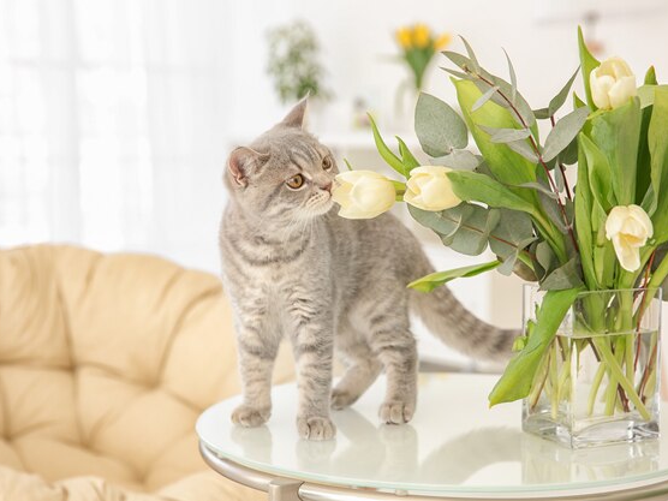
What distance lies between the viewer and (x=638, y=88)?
3.83ft

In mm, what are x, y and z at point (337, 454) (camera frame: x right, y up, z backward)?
(4, -264, -1255)

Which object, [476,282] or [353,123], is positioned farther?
[353,123]

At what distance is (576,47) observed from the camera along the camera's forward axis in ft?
13.2

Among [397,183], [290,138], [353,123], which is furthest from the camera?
[353,123]

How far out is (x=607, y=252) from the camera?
1162 mm

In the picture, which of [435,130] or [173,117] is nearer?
[435,130]

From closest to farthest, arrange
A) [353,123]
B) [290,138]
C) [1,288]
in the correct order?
1. [290,138]
2. [1,288]
3. [353,123]

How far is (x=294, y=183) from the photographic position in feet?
4.39

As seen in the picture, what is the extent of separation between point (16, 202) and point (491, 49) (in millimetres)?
2386

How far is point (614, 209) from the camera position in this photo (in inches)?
41.3

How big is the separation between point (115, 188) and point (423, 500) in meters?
4.12

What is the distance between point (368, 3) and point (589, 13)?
5.02 feet

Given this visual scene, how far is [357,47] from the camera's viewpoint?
514cm

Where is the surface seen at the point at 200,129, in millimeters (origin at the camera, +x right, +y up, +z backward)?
(-727, 659, -5270)

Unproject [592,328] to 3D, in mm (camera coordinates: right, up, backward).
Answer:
(312, -94, -1174)

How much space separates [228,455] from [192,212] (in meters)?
4.08

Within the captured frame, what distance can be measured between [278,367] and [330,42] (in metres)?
3.46

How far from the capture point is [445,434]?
1361 millimetres

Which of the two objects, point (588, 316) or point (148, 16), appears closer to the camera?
point (588, 316)

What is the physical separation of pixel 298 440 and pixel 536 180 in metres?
0.47

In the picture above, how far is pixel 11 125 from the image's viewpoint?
4.70 meters

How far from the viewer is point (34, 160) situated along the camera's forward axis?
15.6 feet
